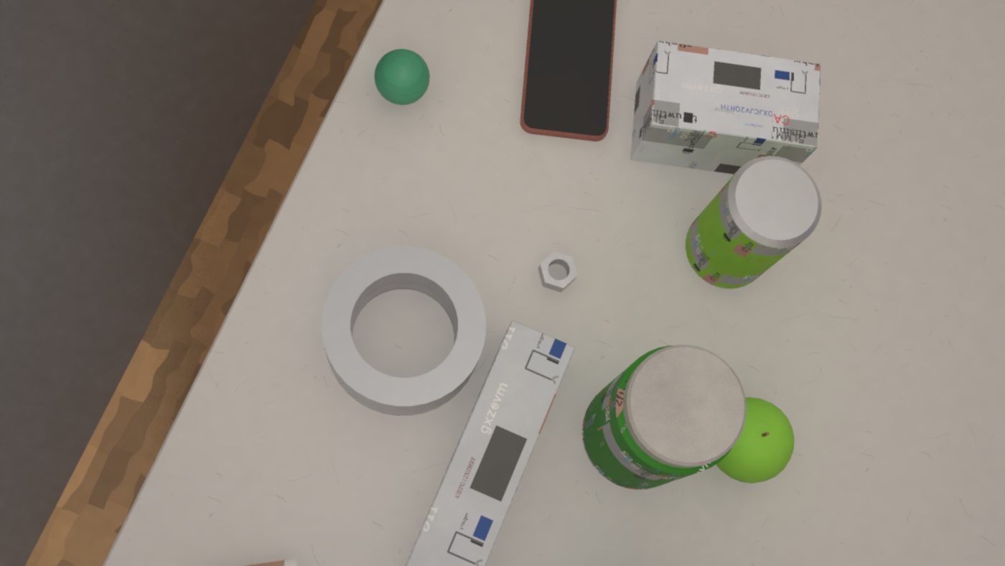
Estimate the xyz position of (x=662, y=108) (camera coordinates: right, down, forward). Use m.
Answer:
(0.117, -0.128, 0.834)

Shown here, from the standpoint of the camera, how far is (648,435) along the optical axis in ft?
2.276

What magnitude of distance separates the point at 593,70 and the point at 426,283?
0.749ft

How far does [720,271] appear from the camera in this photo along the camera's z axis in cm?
84.5

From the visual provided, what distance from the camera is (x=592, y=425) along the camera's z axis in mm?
796

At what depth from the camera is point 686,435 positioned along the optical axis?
696 millimetres

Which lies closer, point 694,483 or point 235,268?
point 694,483

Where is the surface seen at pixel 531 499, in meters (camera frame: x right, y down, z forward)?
(0.021, 0.158, 0.827)

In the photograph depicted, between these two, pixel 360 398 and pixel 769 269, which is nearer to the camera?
pixel 360 398

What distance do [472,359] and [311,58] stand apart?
41.80 inches

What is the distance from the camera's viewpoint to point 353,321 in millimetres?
833

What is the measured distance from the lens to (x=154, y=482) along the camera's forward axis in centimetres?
80.4

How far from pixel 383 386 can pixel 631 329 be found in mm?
201

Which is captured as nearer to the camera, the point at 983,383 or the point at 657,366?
the point at 657,366

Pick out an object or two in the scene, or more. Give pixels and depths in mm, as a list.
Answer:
- can (753, 222): 768 mm
- ball (402, 77): 856 mm

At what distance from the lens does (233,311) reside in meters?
0.840

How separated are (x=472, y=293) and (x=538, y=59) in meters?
0.215

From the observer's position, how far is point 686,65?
844 millimetres
